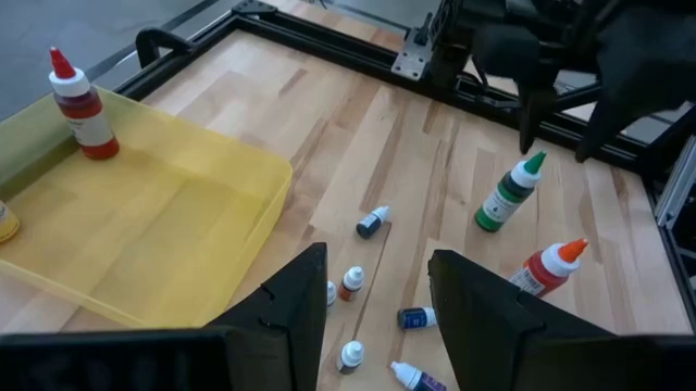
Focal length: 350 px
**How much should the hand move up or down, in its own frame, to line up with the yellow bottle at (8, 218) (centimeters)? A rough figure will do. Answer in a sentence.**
The TCP, moving up or down in the gripper's own frame to center on the yellow bottle at (8, 218), needs to go 7 cm down.

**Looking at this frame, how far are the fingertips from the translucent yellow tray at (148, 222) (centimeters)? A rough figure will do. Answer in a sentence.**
Measured from the fingertips, the translucent yellow tray at (148, 222) is 32 cm away.

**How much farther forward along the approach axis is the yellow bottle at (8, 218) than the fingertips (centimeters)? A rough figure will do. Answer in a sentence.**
Ignoring sideways offset, the yellow bottle at (8, 218) is ahead of the fingertips along the approach axis by 18 cm.

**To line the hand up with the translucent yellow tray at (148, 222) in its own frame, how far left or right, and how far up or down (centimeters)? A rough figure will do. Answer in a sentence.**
The in-plane displacement from the gripper axis to the translucent yellow tray at (148, 222) amounts to 21 cm left and 9 cm down.

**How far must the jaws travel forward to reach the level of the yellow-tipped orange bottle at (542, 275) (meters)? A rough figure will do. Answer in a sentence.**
Counting only the direction the gripper points, the yellow-tipped orange bottle at (542, 275) is ahead of the jaw tips by 0.17 m.

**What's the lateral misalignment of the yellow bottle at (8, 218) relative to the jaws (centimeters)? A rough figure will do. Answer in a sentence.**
The left/right gap between the gripper fingers and the yellow bottle at (8, 218) measures 31 cm left.

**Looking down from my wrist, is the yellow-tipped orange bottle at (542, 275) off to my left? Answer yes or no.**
No

